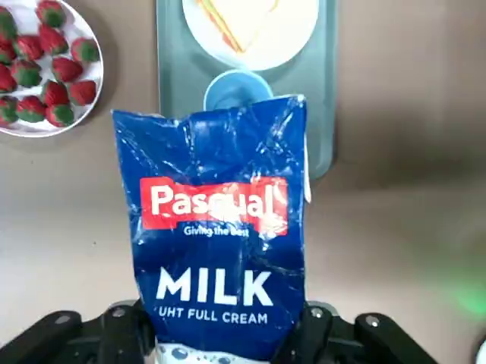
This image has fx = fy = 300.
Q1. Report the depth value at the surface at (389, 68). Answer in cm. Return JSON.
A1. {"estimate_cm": 45.2}

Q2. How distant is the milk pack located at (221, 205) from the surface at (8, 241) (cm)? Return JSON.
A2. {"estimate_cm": 45.3}

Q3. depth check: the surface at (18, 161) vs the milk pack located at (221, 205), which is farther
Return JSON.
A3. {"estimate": "surface at (18, 161)"}

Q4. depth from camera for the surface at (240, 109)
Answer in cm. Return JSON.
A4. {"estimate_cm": 9.5}

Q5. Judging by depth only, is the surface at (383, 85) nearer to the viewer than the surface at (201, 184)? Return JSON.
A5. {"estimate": false}

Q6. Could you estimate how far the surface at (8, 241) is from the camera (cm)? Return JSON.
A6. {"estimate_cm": 40.9}

